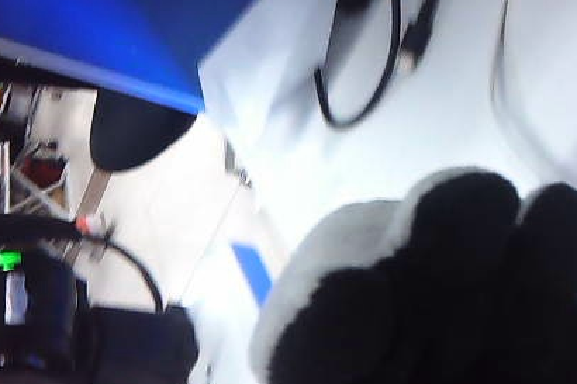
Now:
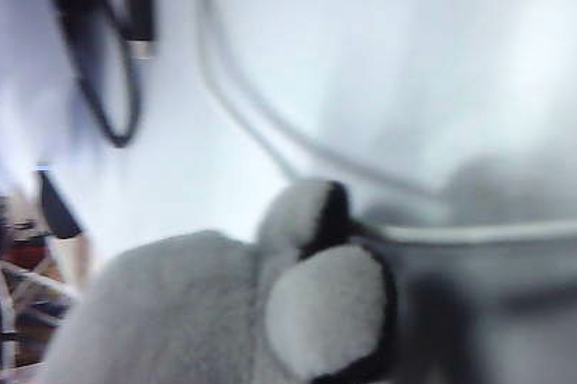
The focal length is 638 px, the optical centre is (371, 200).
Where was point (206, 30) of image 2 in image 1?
[489, 71]
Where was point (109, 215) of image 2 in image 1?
[289, 178]
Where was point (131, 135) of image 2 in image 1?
[354, 122]
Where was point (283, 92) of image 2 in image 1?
[563, 142]
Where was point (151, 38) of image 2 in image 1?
[418, 57]
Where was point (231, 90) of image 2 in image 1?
[500, 124]
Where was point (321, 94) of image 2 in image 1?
out of view
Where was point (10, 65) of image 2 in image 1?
[289, 36]
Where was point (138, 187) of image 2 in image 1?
[342, 165]
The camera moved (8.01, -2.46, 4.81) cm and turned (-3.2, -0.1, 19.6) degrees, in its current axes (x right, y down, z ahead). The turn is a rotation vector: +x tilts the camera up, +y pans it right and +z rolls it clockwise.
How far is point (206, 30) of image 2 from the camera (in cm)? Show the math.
Match in image 1: (489, 71)
Lens distortion: small
With the camera's turn undone = (489, 71) rotated by (3.2, 0.1, -19.6) degrees = (435, 1)
Parallax in x = 435 - 206 = 229 px
Pixels from centre = 435 - 371 = 64 px
Depth = (focal length * move right - pixels from centre * move ahead) / parallax = (638 * 8.01 - 64 * 4.81) / 229 = (5110.38 - 307.84) / 229 = 4802.54 / 229 = 21.0 cm
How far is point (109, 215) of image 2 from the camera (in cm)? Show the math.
Match in image 1: (289, 178)
Lens distortion: small
With the camera's turn undone = (289, 178) rotated by (3.2, 0.1, -19.6) degrees = (281, 172)
Parallax in x = 281 - 109 = 172 px
Pixels from centre = 281 - 371 = -90 px
Depth = (focal length * move right - pixels from centre * move ahead) / parallax = (638 * 8.01 - (-90) * 4.81) / 172 = (5110.38 - (-432.9)) / 172 = 5543.28 / 172 = 32.2 cm
